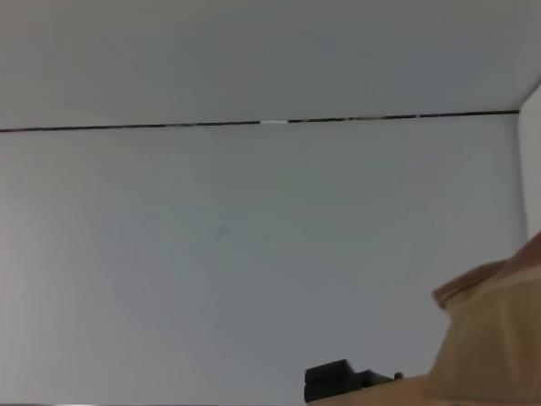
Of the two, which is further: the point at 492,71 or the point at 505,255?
the point at 505,255

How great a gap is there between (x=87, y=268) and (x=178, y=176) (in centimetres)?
18.3

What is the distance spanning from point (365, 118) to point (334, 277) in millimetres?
238

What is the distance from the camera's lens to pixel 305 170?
0.81 m

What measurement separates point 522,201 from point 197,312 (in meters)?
0.48

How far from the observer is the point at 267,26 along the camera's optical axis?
576 mm

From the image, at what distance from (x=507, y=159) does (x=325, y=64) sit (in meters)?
0.32

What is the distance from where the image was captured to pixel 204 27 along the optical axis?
57.5 centimetres

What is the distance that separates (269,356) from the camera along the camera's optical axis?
2.492 ft

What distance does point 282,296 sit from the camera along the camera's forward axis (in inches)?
30.51

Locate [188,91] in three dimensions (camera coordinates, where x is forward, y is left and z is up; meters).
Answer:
(0.733, 0.108, 0.147)

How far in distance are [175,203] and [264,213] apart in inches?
5.18

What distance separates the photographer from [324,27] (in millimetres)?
575

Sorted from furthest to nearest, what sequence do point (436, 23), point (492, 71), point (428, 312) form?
point (428, 312) → point (492, 71) → point (436, 23)

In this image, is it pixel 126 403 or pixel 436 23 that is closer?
pixel 436 23

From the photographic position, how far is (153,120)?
0.83 m

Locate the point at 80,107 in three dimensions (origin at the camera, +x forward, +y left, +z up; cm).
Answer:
(78.3, 26.4, 13.3)

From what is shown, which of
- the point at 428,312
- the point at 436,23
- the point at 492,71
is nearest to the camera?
the point at 436,23

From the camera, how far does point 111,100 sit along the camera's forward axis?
75.5 cm

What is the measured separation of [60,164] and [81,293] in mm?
196

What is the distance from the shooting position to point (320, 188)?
0.80m

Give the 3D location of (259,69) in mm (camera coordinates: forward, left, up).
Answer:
(676, 14, 163)

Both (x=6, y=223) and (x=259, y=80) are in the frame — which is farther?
(x=6, y=223)
